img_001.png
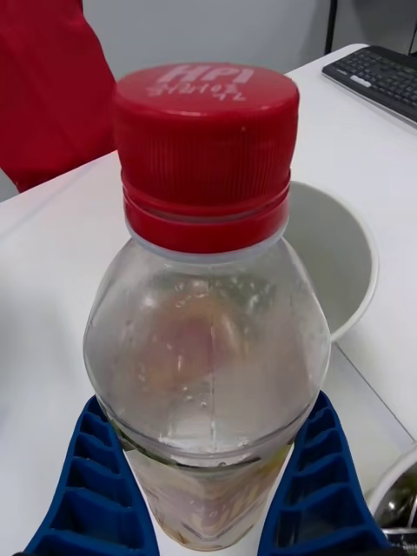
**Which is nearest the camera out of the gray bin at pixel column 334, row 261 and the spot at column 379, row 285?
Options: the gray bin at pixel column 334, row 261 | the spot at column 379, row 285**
the gray bin at pixel column 334, row 261

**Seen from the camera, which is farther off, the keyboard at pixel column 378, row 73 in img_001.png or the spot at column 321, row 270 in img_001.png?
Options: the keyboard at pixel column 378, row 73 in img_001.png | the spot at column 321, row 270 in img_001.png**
the keyboard at pixel column 378, row 73 in img_001.png

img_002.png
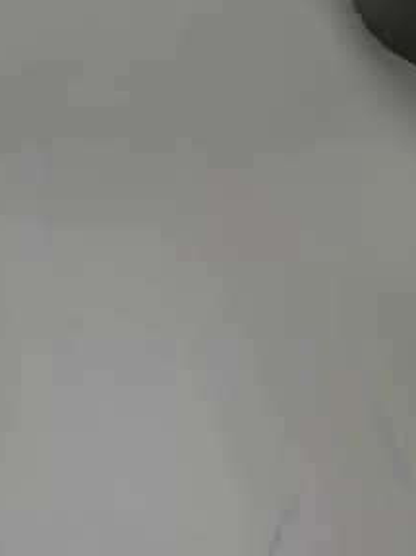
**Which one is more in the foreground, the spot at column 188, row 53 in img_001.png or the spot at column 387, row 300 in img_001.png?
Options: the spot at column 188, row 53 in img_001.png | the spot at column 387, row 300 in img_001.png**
the spot at column 387, row 300 in img_001.png

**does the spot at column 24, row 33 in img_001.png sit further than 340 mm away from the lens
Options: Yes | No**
Yes

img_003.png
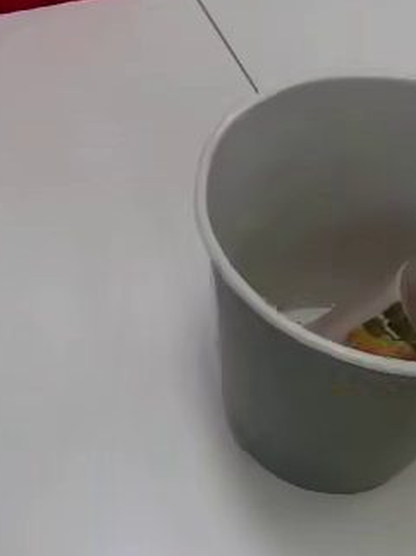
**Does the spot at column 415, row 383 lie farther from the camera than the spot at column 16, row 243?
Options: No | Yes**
No

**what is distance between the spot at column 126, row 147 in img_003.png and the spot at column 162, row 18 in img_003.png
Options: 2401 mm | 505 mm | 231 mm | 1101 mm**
231 mm

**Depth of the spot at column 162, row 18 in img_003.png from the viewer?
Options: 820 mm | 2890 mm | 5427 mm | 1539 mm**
820 mm

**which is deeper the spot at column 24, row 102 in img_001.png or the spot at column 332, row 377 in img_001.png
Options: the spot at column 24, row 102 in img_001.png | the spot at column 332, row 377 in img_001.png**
the spot at column 24, row 102 in img_001.png

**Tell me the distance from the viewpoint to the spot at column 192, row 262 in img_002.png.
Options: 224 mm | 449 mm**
449 mm

